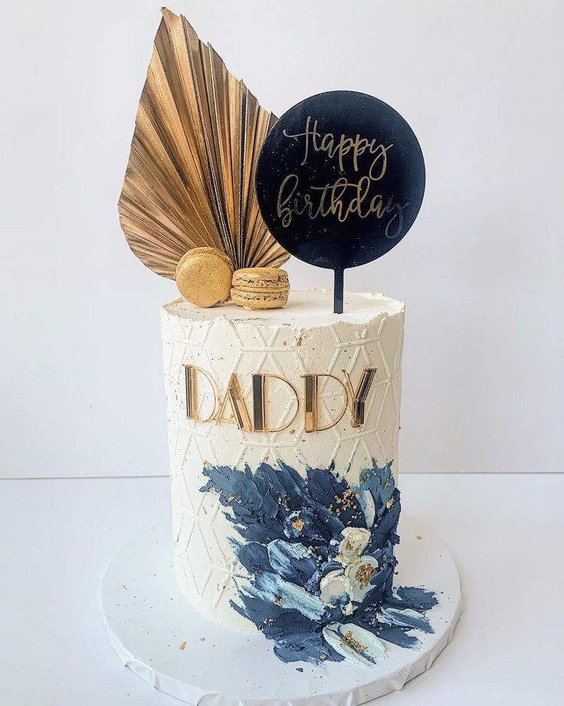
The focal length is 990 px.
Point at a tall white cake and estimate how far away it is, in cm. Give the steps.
Position in the image: (272, 414)
Edge pixels: (175, 571), (355, 295)
Span in the image = sqrt((355 - 175)^2 + (571 - 295)^2) = 330 px
Real span: about 22.3 cm
Depth = focal length * real span / span in the image = 990 * 22.3 / 330 = 66.9 cm
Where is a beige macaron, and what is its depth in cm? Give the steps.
Position in the image: (260, 288)
Edge pixels: (231, 288), (289, 287)
Span in the image = sqrt((289 - 231)^2 + (288 - 287)^2) = 58 px
Real span: about 4.0 cm
Depth = focal length * real span / span in the image = 990 * 4.0 / 58 = 68.3 cm
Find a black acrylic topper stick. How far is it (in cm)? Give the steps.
Position in the image: (339, 181)
Edge pixels: (335, 311), (352, 92)
Span in the image = sqrt((352 - 335)^2 + (311 - 92)^2) = 220 px
Real span: about 14.8 cm
Depth = focal length * real span / span in the image = 990 * 14.8 / 220 = 66.6 cm
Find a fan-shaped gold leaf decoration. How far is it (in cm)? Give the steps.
Position in the image: (195, 158)
Edge pixels: (183, 18), (201, 245)
Span in the image = sqrt((201 - 183)^2 + (245 - 18)^2) = 228 px
Real span: about 16.5 cm
Depth = focal length * real span / span in the image = 990 * 16.5 / 228 = 71.6 cm
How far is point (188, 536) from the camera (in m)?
0.714
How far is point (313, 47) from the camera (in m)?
0.880
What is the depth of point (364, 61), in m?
0.884
